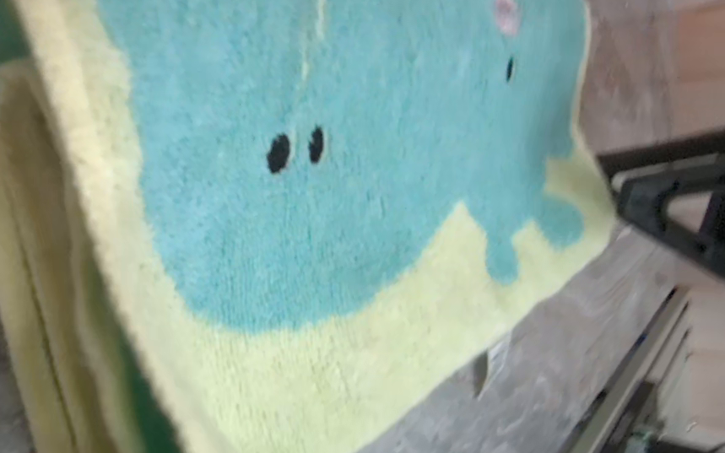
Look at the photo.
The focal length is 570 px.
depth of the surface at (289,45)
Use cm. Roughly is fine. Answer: 12 cm.
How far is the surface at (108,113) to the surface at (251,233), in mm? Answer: 41 mm.
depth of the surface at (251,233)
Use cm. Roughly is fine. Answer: 12 cm.
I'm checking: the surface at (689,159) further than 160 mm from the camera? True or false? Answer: True.
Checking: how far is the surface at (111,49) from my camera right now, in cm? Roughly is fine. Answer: 8 cm.
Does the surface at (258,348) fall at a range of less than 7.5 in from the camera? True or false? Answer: True.
